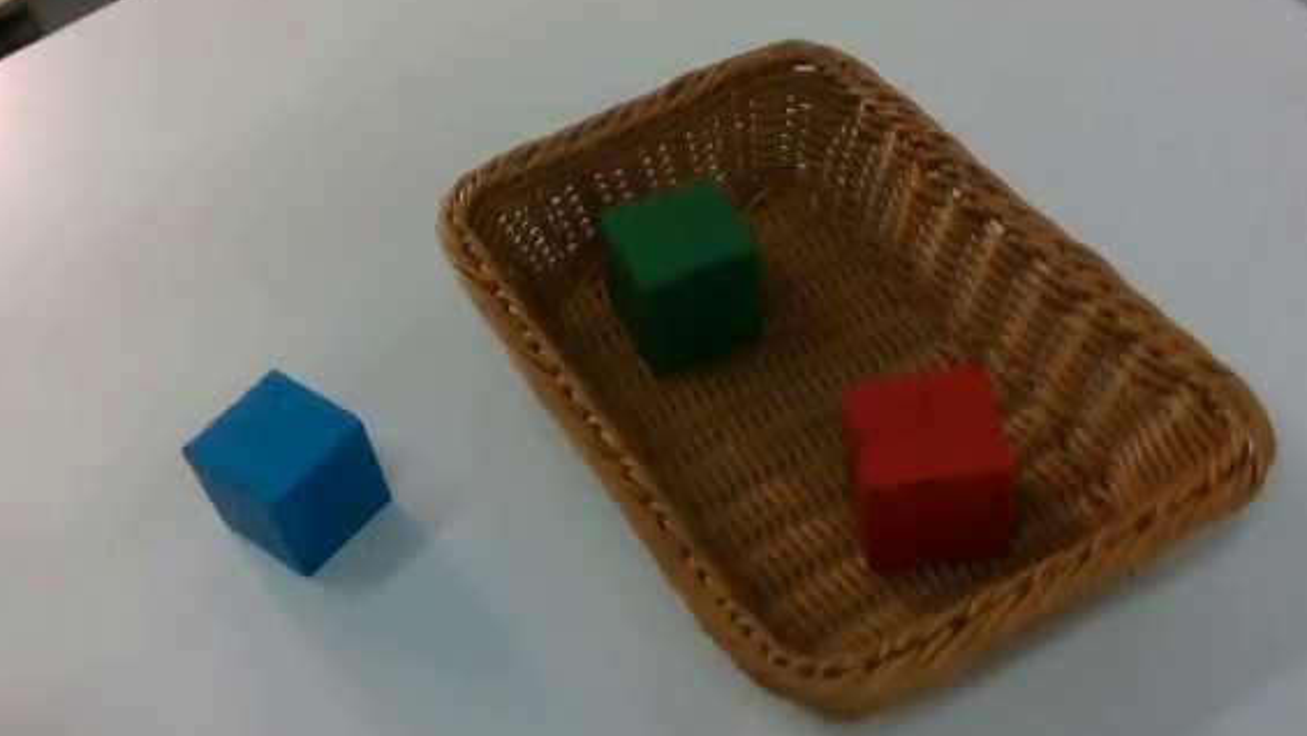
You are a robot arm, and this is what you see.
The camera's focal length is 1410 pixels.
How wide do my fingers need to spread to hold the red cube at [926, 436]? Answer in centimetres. Maybe 5.2 cm.
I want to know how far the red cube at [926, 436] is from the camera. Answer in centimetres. Looks like 47.1 cm.
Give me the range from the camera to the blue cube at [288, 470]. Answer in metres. Estimated at 0.515 m.
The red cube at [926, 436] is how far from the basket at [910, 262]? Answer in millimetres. About 134 mm apart.
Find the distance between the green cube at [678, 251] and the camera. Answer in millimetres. Close to 545 mm.
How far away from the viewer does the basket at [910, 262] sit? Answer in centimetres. It's 58.0 cm away.
